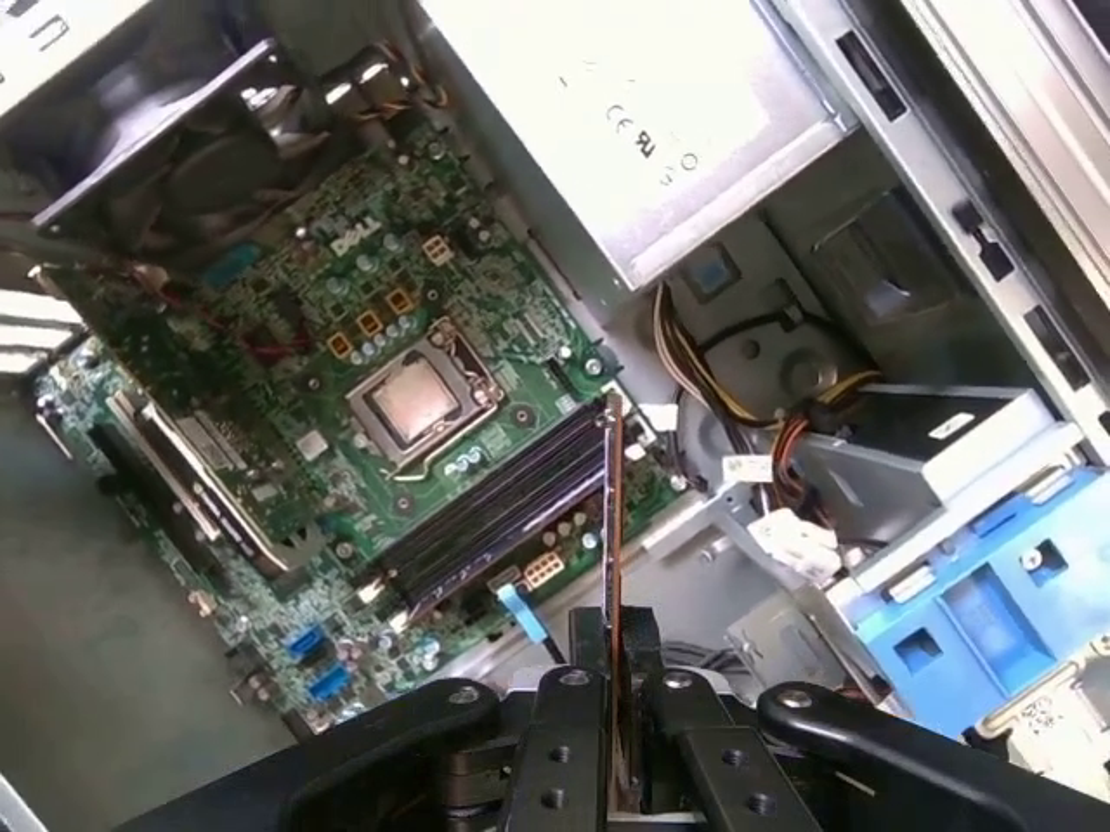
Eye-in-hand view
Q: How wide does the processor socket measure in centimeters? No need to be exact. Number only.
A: 7
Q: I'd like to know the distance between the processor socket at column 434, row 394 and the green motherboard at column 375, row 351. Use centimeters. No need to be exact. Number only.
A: 4
